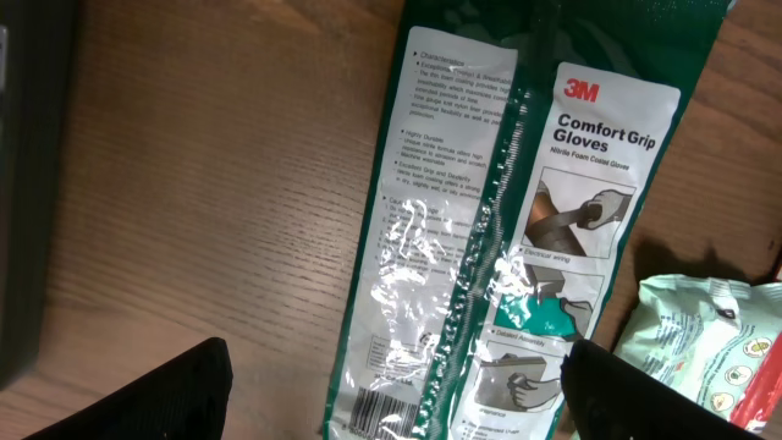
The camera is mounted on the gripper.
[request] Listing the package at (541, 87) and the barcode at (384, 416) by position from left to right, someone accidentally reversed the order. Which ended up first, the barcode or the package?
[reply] the package
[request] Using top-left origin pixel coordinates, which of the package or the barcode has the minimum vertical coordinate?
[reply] the package
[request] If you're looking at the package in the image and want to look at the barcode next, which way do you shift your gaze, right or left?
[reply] left
